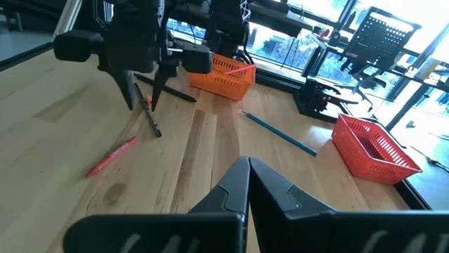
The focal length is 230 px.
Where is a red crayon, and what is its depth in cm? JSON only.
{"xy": [117, 153], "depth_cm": 29.1}
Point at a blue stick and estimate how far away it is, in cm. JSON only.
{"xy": [264, 124], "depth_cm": 46.6}
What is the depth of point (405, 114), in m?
2.802
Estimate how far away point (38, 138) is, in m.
0.278
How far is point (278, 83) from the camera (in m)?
0.650
